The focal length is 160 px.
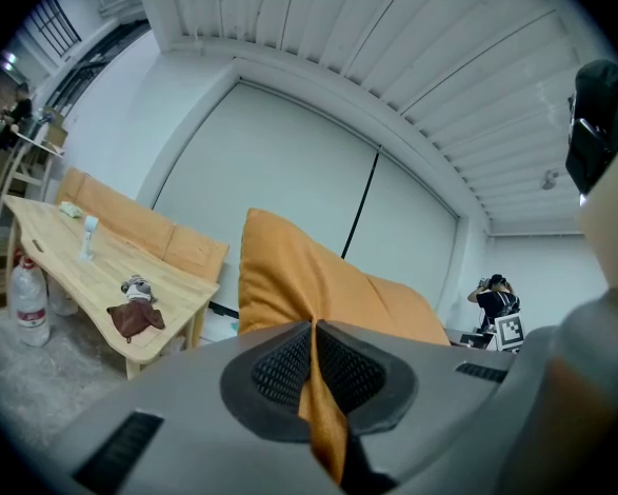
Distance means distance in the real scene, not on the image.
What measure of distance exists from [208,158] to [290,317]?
155.4 cm

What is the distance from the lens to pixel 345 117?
1.38 meters

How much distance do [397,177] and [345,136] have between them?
765mm

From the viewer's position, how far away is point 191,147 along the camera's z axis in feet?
3.54

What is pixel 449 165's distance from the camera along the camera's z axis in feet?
5.08

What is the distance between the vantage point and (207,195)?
1137 mm

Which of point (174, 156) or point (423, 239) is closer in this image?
point (174, 156)

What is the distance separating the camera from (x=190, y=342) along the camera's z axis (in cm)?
82.6

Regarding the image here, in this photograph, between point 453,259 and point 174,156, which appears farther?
point 453,259

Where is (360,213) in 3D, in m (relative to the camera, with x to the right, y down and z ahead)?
(0.506, -0.336, 1.493)

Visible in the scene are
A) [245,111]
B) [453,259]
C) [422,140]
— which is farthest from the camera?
[453,259]

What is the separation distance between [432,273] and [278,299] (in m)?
2.37

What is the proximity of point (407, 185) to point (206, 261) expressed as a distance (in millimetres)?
2191

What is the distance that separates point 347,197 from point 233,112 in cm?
141.3

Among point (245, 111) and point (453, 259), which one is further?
point (453, 259)

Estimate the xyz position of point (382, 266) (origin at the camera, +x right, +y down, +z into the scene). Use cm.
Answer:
(76.7, 20.7, 156.0)

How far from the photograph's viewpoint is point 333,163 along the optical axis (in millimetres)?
1421

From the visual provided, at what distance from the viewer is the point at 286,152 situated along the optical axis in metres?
1.30

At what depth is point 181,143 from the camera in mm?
1029

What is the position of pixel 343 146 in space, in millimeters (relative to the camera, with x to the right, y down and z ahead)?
(357, -1042, 1453)

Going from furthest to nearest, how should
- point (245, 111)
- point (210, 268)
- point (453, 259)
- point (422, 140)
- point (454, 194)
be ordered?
point (453, 259)
point (454, 194)
point (422, 140)
point (245, 111)
point (210, 268)

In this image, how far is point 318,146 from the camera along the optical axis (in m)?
1.38

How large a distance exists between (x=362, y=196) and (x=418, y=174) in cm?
97.4
